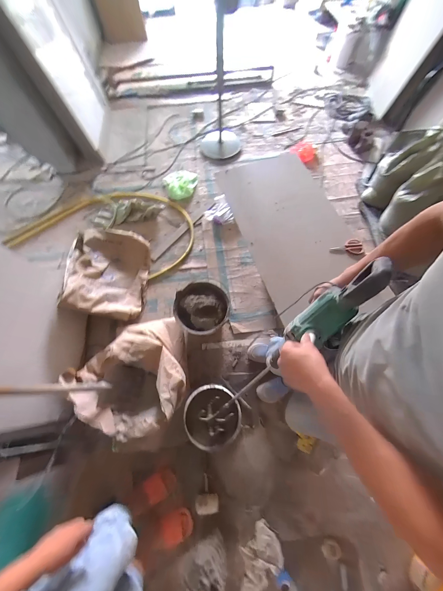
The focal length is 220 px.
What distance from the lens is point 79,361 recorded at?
1.36 m

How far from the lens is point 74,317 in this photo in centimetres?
127.9

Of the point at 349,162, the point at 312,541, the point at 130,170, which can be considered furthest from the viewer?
the point at 349,162

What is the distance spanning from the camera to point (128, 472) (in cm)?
107.4

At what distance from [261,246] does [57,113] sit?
5.759 feet

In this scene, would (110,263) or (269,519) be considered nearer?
(269,519)

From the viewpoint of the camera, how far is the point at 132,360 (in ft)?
3.56

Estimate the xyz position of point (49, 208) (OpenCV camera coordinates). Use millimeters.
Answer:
(-1421, -716, 1807)

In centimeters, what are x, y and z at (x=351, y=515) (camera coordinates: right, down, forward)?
(62.5, 105.5, 105.1)

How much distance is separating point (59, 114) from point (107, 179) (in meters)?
0.48

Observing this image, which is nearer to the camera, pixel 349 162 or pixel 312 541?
pixel 312 541

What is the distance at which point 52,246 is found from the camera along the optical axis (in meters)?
1.59

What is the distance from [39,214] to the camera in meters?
1.79

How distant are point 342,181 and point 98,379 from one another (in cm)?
236.1

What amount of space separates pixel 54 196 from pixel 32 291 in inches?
36.81

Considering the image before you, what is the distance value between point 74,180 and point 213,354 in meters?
1.82

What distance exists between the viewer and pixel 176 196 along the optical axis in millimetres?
1877

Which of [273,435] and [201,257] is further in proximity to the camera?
[201,257]

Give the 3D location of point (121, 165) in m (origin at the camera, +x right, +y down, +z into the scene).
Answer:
(-0.830, -1.079, 1.810)

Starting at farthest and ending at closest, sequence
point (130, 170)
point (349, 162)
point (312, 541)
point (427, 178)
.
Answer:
point (349, 162) → point (130, 170) → point (427, 178) → point (312, 541)

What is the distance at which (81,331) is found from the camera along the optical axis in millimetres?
1326

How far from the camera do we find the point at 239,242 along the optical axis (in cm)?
162.4

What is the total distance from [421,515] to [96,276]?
1.54m
